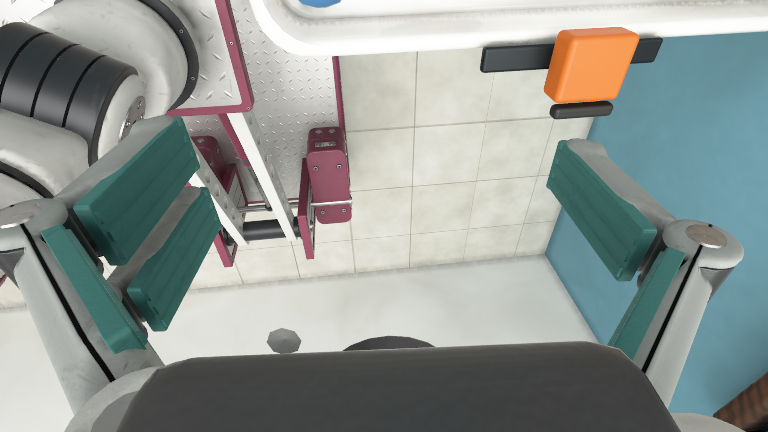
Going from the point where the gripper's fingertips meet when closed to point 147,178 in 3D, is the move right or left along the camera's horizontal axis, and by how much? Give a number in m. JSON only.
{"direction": "left", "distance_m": 0.061}

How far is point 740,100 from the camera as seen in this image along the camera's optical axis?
1.016m

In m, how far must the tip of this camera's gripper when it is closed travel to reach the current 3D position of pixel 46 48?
0.380

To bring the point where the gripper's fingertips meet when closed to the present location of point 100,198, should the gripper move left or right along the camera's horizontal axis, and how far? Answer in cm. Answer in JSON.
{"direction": "left", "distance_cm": 6.1}

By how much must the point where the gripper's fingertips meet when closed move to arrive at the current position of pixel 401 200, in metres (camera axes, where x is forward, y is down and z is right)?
(1.660, -0.057, 0.084)

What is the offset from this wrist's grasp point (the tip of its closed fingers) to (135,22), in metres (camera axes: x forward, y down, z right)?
(0.301, -0.205, -0.282)

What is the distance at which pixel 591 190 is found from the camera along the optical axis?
0.355ft

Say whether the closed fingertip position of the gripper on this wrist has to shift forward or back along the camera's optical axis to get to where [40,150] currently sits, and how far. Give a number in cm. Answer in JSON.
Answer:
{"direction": "forward", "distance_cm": 16.8}

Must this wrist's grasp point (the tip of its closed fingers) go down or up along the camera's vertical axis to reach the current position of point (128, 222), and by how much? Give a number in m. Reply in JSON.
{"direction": "down", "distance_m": 0.018}

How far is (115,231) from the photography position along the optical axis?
0.087 meters

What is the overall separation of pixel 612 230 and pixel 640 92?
1.583 m

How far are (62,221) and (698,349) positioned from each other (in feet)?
5.306

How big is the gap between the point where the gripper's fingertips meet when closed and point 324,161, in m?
1.045

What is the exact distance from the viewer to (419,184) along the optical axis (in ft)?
5.721

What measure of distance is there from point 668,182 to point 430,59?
915 millimetres

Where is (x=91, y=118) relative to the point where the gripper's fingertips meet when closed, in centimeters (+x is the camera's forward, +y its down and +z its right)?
(20.7, -7.1, -26.0)

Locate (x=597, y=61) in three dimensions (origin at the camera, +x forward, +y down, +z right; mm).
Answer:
(476, -194, 268)

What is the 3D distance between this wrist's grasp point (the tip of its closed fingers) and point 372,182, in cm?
158.1

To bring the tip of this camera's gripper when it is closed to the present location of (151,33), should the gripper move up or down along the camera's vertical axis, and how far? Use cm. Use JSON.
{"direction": "up", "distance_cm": 19.5}

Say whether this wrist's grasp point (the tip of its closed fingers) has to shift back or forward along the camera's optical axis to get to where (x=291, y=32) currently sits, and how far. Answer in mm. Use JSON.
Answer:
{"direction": "forward", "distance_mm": 373}
